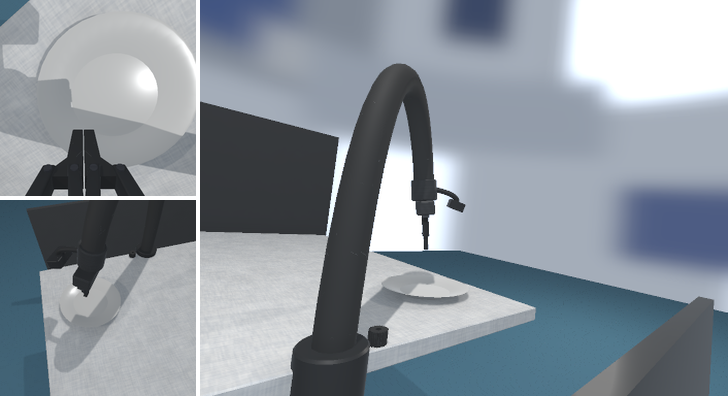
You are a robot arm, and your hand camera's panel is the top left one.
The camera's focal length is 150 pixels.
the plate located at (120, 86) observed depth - 21.1 centimeters.
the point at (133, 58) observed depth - 20.2 centimeters.
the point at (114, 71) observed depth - 20.5 centimeters.
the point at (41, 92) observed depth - 19.3 centimeters.
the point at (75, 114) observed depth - 21.8 centimeters.
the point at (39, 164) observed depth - 24.4 centimeters.
